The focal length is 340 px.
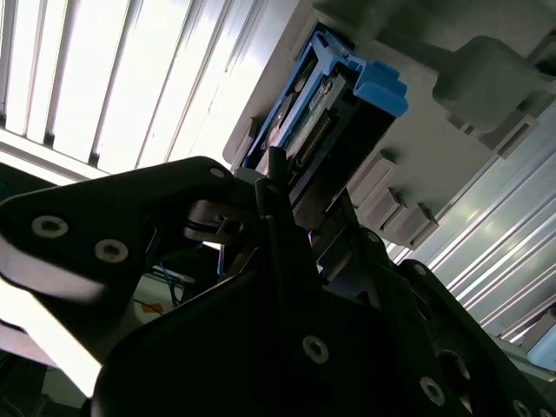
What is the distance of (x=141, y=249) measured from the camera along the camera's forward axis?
0.242 feet

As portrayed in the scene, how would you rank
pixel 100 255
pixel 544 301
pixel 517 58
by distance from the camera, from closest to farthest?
1. pixel 100 255
2. pixel 517 58
3. pixel 544 301

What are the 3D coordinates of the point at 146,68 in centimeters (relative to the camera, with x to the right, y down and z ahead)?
(-10.3, -10.9, 26.9)

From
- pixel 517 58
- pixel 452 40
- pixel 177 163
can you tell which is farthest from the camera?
pixel 452 40

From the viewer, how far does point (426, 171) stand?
0.998 ft

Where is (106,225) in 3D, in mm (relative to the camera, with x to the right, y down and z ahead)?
(-37, 4, 75)

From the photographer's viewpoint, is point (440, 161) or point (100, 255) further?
point (440, 161)

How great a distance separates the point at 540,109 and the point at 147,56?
1.047 feet

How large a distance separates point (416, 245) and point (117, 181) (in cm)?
29.4

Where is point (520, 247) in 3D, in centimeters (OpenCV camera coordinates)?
(25.7, 4.3, 35.8)

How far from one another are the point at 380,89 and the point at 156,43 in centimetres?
21.1

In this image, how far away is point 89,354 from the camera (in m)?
0.062

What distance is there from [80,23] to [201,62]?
0.302 ft

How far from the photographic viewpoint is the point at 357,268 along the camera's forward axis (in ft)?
0.362

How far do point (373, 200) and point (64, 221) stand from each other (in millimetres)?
277

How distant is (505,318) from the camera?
0.419m

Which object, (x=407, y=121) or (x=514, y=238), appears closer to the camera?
(x=407, y=121)

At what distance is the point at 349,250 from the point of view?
0.121m

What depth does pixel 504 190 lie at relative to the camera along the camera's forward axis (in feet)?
1.056

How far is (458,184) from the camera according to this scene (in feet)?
1.021

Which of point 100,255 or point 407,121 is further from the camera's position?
point 407,121

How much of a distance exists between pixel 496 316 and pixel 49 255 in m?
0.488

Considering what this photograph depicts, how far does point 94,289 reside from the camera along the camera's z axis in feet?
0.214
